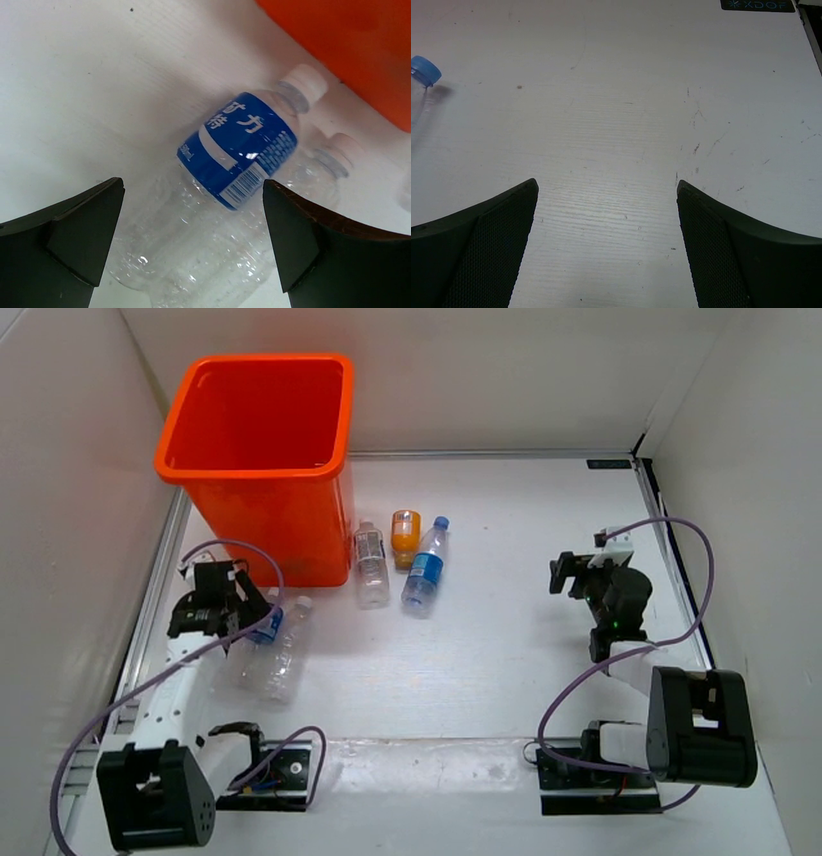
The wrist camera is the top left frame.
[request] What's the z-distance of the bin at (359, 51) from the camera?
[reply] 0.165 m.
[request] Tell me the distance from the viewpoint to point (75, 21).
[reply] 0.191 m.
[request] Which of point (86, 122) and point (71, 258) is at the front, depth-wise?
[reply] Point (71, 258).
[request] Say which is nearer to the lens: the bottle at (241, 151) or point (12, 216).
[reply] The bottle at (241, 151).
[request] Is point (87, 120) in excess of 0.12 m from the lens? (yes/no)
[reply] Yes.
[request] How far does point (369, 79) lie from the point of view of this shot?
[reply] 0.189 m.
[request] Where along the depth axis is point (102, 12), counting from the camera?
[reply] 0.191 m.
